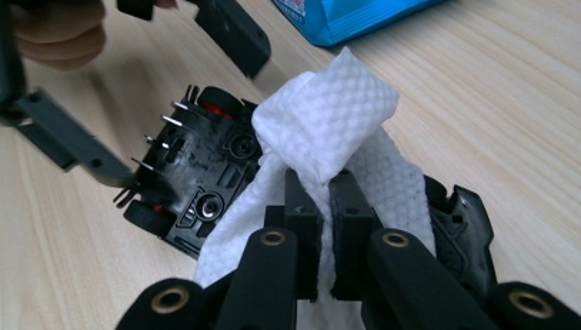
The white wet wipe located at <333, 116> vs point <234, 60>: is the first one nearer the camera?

Yes.

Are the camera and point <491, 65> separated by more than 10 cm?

Yes.

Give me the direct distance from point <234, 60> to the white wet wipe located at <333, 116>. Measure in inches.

3.6 in.

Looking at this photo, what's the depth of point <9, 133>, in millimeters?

204 mm.

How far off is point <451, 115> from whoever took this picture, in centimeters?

16.5 cm.

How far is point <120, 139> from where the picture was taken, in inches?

7.4 in.

